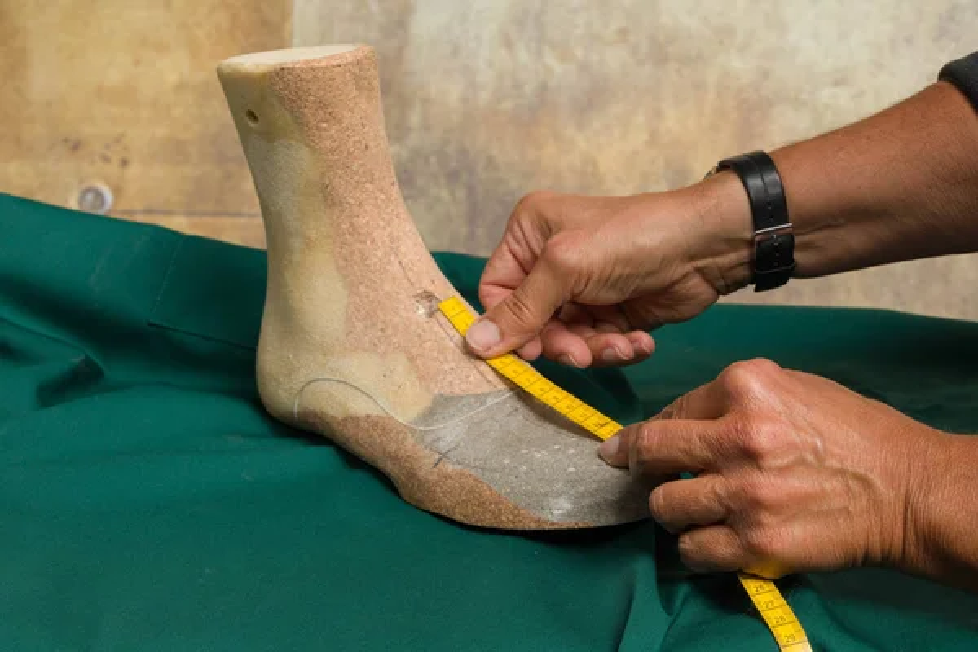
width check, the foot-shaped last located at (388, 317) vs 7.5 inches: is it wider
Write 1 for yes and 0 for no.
0
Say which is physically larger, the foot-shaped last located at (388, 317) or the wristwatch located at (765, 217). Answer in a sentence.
Out of the wristwatch located at (765, 217) and the foot-shaped last located at (388, 317), the one that is bigger in person is the foot-shaped last.
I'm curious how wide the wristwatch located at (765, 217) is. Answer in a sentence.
Side to side, the width of the wristwatch located at (765, 217) is about 0.7 inches.
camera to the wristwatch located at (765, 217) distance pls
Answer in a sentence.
Along the camera's viewing axis, the wristwatch located at (765, 217) is 34.5 inches out.
